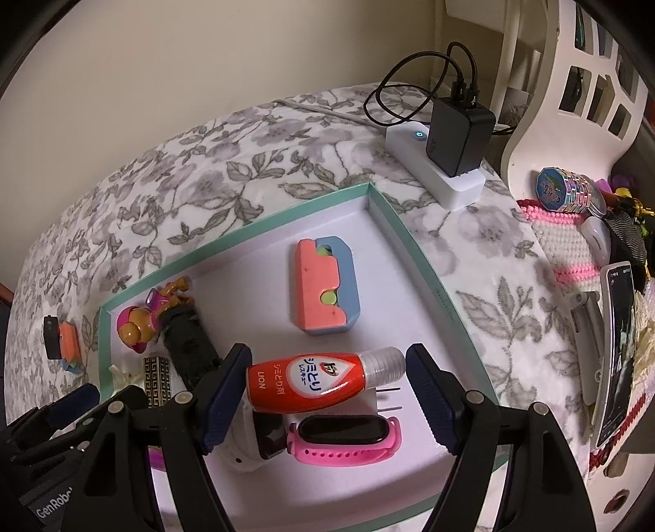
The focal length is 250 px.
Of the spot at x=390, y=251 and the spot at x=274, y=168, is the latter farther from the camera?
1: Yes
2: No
1
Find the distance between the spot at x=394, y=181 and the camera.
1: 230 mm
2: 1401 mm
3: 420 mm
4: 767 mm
1
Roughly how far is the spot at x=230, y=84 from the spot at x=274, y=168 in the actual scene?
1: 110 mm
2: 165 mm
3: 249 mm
3
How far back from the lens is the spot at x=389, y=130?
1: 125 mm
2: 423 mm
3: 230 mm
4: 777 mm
3
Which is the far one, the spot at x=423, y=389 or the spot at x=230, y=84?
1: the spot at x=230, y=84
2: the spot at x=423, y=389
1
